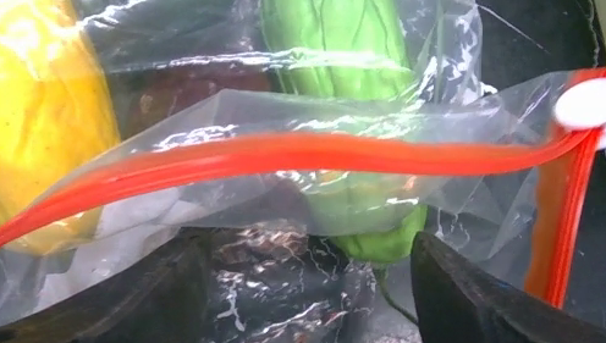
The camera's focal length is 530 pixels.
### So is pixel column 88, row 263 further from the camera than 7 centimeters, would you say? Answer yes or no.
yes

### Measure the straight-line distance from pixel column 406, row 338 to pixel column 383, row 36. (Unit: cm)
10.4 centimeters

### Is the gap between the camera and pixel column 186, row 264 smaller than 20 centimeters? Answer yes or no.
yes

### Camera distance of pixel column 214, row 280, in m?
0.177 meters

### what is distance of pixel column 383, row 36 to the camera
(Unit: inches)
6.1 inches

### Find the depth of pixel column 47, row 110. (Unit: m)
0.139 meters

